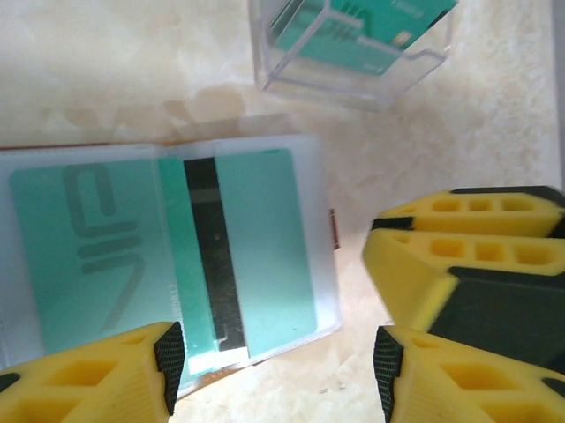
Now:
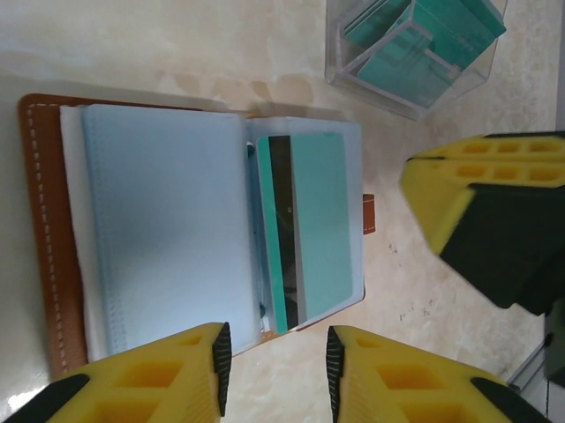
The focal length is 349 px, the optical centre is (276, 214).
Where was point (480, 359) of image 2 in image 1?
hidden
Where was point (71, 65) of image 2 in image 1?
out of view
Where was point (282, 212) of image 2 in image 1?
[209, 240]
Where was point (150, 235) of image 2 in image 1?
[41, 292]
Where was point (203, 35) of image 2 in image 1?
[95, 62]
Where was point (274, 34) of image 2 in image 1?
[185, 47]
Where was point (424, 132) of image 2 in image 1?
[391, 122]
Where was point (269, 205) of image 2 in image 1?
[192, 235]
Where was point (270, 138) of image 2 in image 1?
[182, 163]
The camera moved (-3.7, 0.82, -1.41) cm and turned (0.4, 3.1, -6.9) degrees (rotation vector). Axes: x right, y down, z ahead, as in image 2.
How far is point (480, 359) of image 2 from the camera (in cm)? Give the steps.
Same point in image 1: hidden, so can't triangulate
Estimated depth ≈ 36.7 cm
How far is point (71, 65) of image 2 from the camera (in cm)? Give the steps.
Same point in image 1: out of view, so can't triangulate
Estimated depth ≈ 10.7 cm
